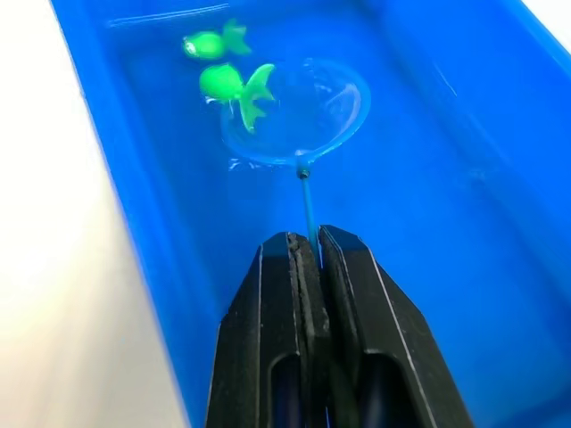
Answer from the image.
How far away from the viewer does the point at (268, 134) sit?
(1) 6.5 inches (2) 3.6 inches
(1)

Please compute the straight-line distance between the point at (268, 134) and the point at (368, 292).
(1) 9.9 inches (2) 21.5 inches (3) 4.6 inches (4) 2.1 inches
(3)

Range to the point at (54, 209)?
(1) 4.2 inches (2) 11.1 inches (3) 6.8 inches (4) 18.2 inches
(3)

